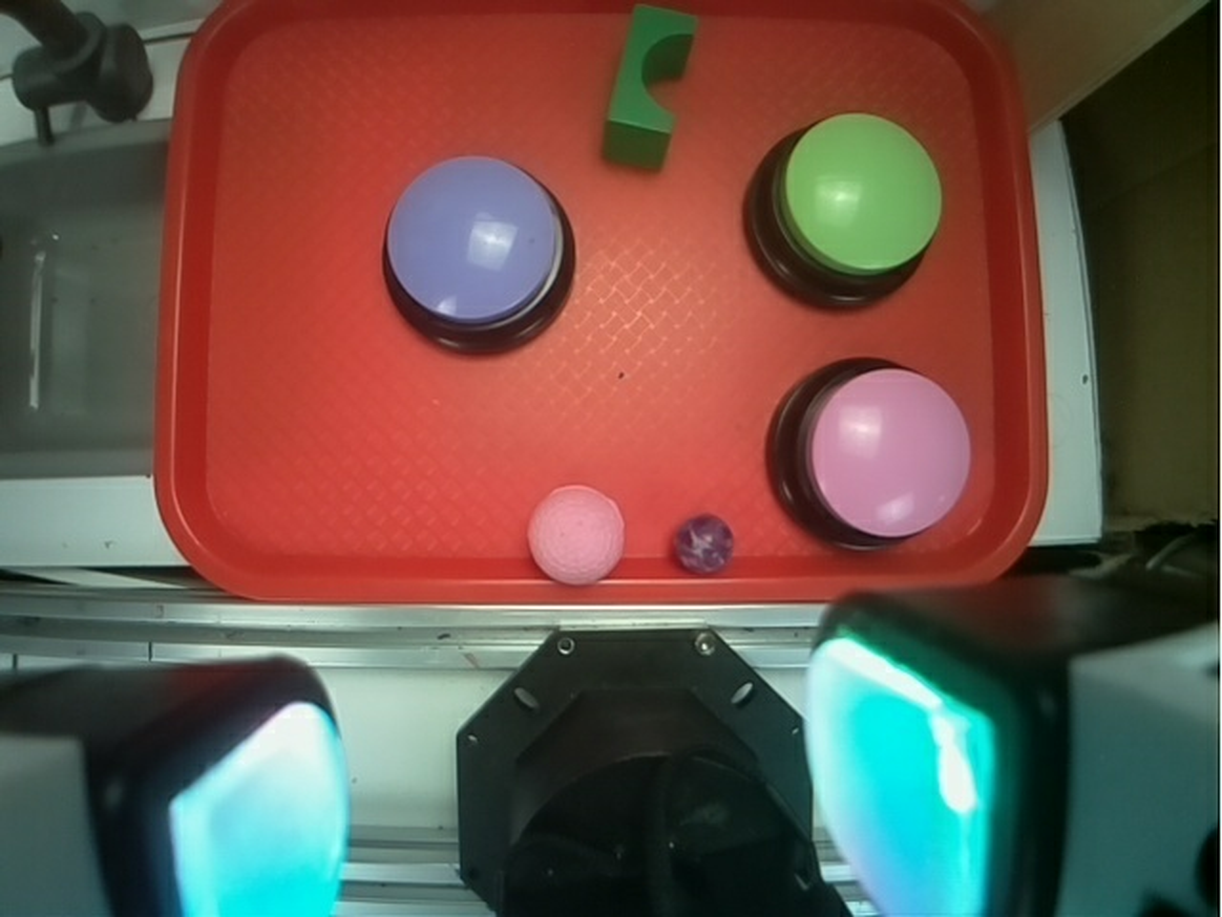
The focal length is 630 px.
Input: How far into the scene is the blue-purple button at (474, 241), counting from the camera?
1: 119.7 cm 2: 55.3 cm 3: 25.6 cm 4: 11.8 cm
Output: 3
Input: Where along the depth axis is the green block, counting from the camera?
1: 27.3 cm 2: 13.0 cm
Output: 1
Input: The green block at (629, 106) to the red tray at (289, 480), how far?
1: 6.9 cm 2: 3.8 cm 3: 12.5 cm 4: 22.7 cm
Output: 4
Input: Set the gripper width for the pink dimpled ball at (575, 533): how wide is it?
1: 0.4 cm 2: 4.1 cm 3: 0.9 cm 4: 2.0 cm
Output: 2
